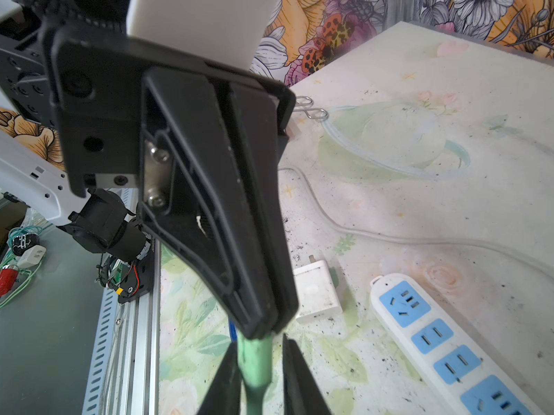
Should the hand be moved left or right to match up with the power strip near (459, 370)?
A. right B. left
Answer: A.
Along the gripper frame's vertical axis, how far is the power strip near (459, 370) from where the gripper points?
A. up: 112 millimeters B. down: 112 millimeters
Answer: B.
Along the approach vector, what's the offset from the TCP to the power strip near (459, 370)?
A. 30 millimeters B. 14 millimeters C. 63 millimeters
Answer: C.
